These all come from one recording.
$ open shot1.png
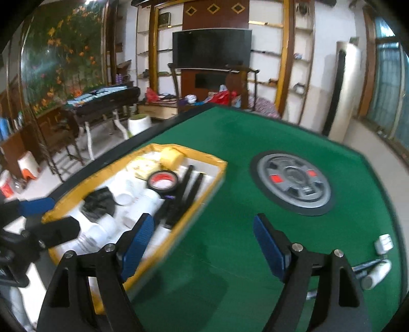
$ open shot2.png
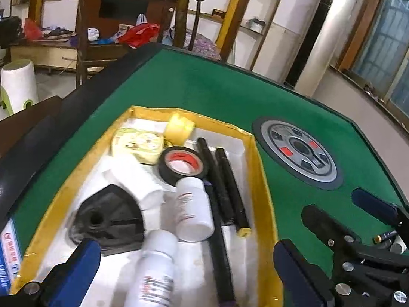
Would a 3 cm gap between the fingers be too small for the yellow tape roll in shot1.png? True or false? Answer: true
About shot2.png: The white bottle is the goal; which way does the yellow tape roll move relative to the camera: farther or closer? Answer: closer
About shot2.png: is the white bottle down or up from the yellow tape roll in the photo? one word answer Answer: down
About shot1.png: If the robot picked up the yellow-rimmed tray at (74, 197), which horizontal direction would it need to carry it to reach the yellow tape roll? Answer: right
